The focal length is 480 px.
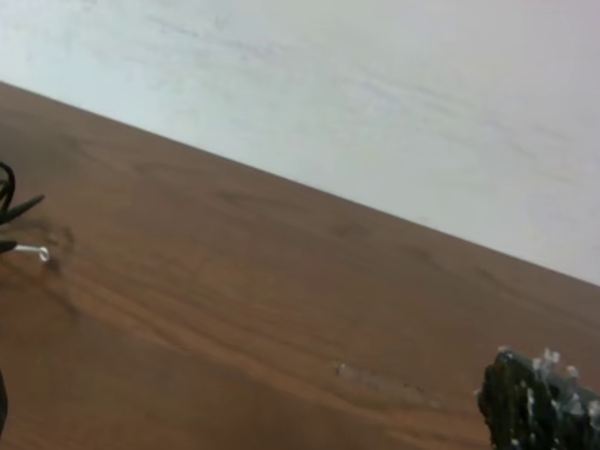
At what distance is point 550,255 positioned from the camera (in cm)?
66.4

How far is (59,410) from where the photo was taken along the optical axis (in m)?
0.261

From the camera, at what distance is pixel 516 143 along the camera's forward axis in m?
0.608

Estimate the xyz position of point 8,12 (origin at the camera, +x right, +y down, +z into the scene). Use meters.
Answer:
(-0.404, -0.295, 0.612)

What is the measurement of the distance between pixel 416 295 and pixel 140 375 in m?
0.301

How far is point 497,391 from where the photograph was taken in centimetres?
9.2

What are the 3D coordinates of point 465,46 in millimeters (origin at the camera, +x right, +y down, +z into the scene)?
(183, -202, 571)

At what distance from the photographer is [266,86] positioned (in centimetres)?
61.5

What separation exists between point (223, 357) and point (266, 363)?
32 mm

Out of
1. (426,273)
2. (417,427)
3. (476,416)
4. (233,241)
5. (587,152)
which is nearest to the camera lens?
(417,427)

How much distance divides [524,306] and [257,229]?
1.004ft

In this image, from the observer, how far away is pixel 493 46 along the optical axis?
1.863ft

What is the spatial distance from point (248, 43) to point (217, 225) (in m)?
0.248

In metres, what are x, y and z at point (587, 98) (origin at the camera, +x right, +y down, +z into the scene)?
(0.316, -0.141, 0.579)

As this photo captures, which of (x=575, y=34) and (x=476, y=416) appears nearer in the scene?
(x=476, y=416)

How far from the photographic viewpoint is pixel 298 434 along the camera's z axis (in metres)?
0.309

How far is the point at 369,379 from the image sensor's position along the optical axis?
37.5 centimetres

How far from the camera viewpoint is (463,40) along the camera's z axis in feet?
1.864

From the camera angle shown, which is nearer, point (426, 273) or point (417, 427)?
point (417, 427)

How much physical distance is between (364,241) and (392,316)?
0.133m

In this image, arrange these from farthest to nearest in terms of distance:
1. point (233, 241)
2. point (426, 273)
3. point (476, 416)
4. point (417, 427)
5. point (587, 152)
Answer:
point (587, 152) → point (426, 273) → point (233, 241) → point (476, 416) → point (417, 427)

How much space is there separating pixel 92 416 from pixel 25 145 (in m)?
0.375

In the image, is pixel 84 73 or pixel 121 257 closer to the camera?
pixel 121 257
